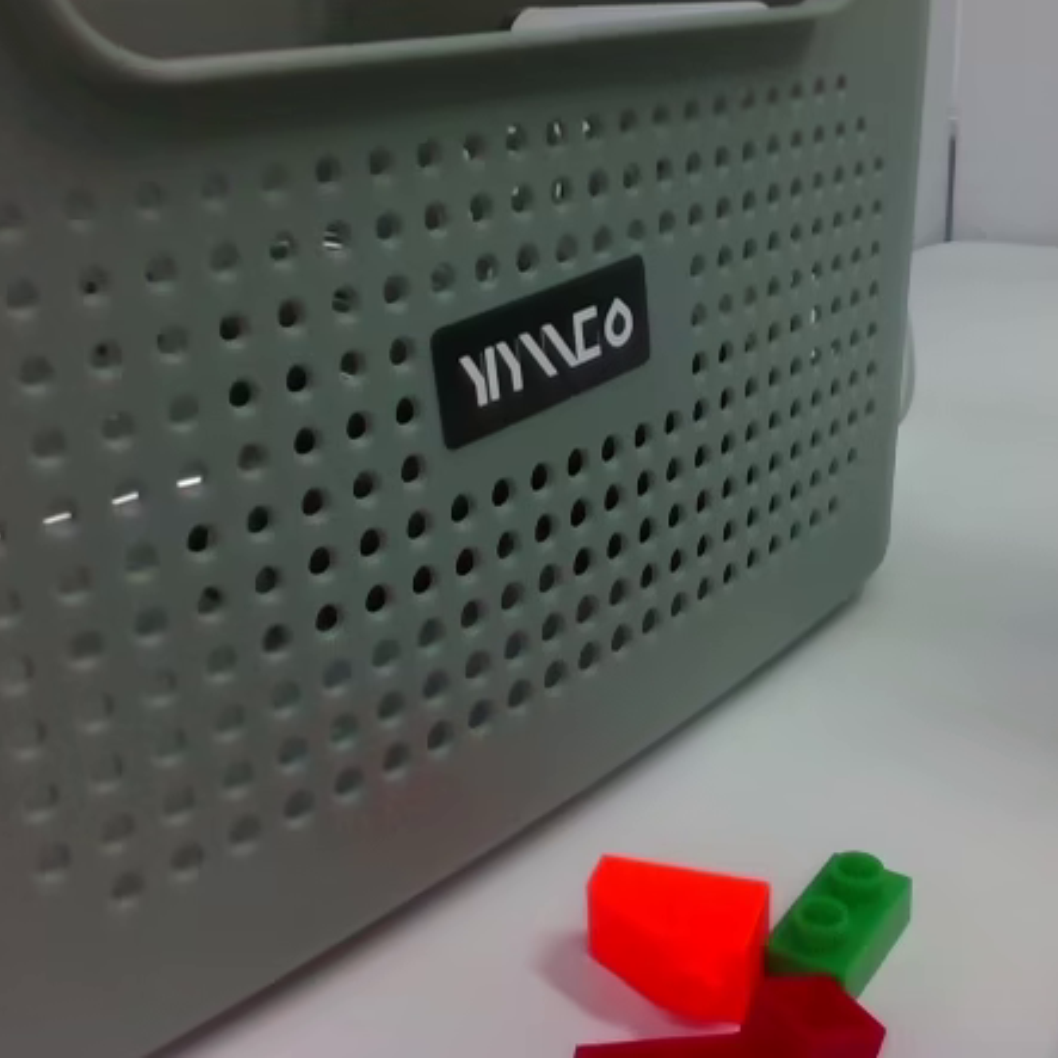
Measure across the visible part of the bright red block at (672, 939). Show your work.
Real span ≈ 2.3 cm
Endpoints: (660, 1006), (685, 870)
Span in the image = √((685 − 660)² + (1006 − 870)²) = 138 px
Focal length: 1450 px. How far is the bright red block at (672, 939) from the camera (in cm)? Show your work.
Depth = focal length × real span / span in the image = 1450 × 2.3 / 138 = 24.2 cm
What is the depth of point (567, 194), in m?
0.263
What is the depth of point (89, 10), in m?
0.449
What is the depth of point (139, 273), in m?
0.204
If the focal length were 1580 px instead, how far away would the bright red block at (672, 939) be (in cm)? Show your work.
Depth = focal length × real span / span in the image = 1580 × 2.3 / 138 = 26.3 cm
